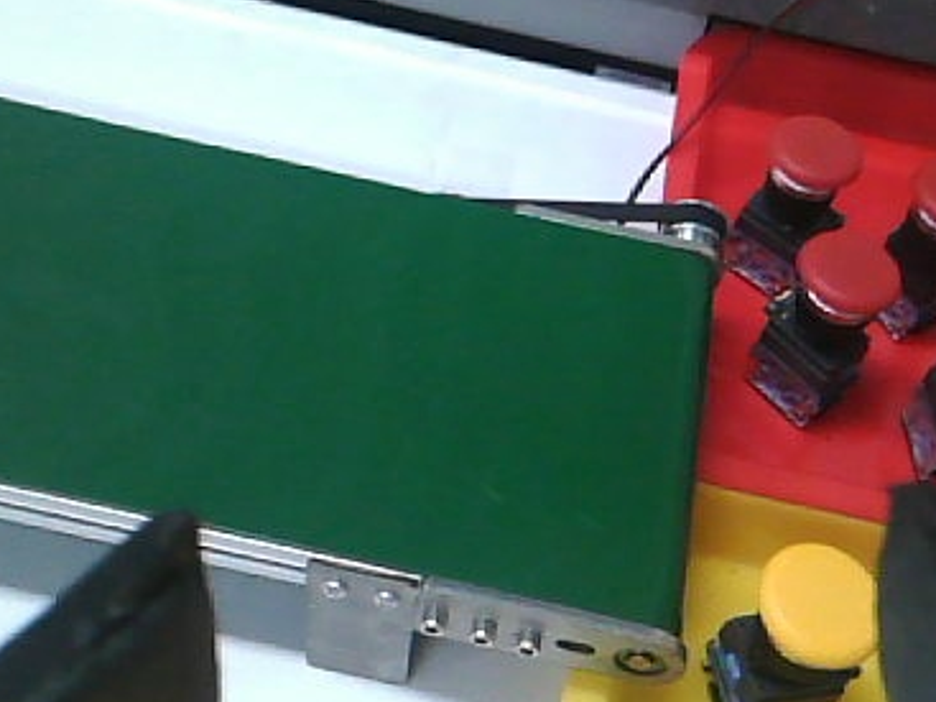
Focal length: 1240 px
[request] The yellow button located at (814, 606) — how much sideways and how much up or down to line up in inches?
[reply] right 3.1; down 6.0
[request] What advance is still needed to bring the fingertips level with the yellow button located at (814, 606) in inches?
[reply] 8.1
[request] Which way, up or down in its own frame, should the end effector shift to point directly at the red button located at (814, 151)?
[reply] down
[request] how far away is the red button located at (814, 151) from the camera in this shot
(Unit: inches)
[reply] 19.3
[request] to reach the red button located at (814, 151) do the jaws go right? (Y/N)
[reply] Y
